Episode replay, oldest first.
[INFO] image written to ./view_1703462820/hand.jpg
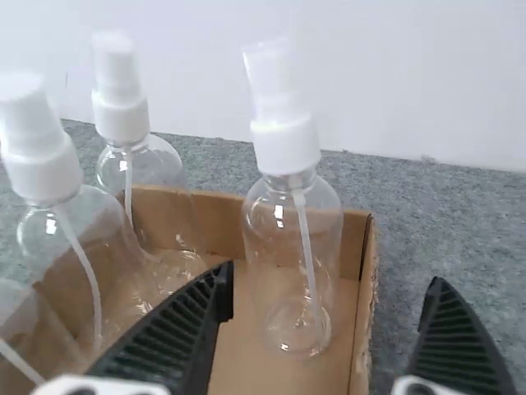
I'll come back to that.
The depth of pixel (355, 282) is 11.0 in.
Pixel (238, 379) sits 9.4 in from the camera.
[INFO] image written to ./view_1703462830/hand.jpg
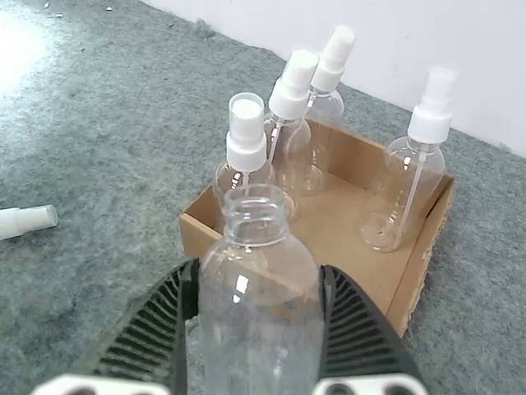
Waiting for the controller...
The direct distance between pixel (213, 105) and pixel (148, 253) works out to 7.6 in.
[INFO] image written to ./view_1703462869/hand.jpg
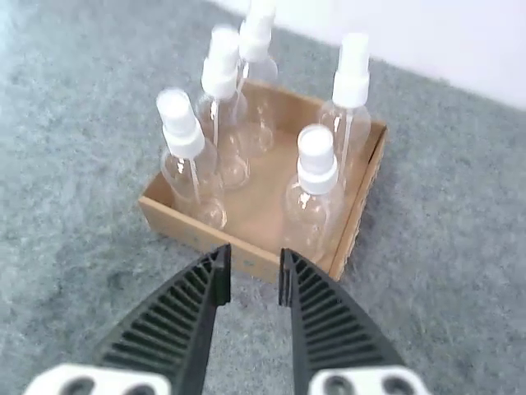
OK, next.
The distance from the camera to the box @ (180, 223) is 11.3 in.
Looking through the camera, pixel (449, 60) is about 17.5 in away.
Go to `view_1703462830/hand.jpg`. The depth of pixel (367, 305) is 4.2 in.
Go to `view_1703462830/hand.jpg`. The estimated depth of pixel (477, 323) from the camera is 11.1 in.
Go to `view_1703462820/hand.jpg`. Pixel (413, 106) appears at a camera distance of 15.0 in.
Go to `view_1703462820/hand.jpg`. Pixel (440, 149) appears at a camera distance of 15.9 in.
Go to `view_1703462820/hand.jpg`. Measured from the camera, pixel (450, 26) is 13.1 in away.
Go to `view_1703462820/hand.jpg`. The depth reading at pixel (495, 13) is 12.5 in.
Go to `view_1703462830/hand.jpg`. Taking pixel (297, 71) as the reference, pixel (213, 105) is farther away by 6.3 in.
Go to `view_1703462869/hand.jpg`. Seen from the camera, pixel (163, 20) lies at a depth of 19.4 in.
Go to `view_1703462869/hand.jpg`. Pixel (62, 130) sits 15.3 in from the camera.
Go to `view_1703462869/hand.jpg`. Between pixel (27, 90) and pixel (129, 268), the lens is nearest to pixel (129, 268).
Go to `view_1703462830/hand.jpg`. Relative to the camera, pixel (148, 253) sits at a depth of 11.2 in.
